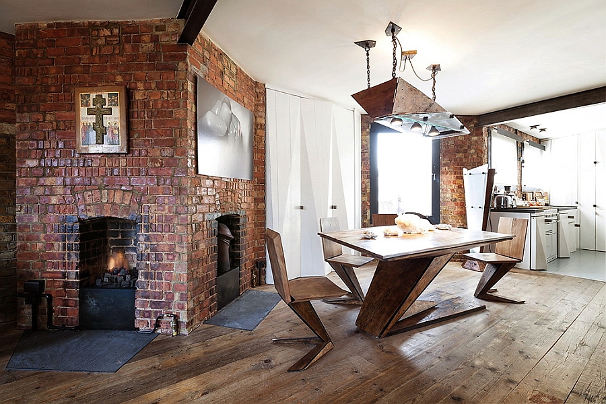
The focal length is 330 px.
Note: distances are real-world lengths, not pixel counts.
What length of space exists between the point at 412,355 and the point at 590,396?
3.11ft

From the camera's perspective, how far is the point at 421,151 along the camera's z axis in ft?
18.2

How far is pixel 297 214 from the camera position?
4387 millimetres

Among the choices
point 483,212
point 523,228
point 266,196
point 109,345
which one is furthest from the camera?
point 483,212

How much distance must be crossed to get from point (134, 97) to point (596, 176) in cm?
797

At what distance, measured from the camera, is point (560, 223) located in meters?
5.79

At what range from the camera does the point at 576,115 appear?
5262 mm

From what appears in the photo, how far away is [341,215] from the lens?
4.92 m

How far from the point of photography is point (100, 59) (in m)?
2.62

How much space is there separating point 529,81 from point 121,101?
4411mm

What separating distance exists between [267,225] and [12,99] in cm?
274

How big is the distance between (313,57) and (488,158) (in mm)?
3949

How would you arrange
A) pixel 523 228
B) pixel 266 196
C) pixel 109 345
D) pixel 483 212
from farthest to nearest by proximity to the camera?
pixel 483 212
pixel 266 196
pixel 523 228
pixel 109 345

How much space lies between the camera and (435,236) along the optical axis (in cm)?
303

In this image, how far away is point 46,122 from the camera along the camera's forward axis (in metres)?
2.64

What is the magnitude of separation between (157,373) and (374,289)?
1.67m

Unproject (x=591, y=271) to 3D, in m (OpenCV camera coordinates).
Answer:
(4.16, 1.00, 4.75)

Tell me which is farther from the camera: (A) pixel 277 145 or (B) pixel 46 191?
(A) pixel 277 145

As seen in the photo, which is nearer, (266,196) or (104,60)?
(104,60)

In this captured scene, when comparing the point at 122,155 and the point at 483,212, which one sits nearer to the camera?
the point at 122,155

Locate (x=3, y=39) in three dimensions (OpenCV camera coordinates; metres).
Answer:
(-2.57, -1.39, 2.82)

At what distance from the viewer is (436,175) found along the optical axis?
5559 mm

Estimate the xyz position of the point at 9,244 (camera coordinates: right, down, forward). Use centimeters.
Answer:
(-259, 38, 290)
